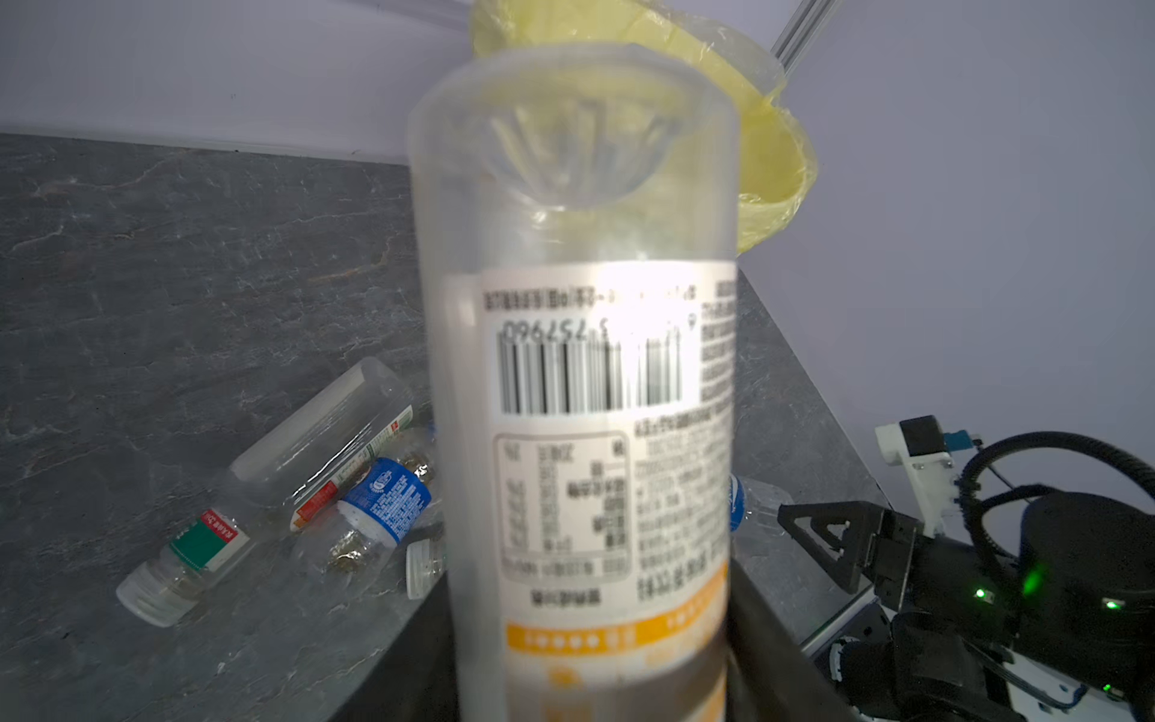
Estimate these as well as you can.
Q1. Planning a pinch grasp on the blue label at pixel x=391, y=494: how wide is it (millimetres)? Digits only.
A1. 50

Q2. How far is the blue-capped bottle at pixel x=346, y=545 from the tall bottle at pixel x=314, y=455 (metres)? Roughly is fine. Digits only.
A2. 0.07

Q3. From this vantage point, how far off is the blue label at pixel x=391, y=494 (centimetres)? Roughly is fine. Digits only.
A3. 32

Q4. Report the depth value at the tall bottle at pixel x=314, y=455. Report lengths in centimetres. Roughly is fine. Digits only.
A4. 31

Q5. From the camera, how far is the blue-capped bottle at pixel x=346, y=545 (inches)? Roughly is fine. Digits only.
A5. 12

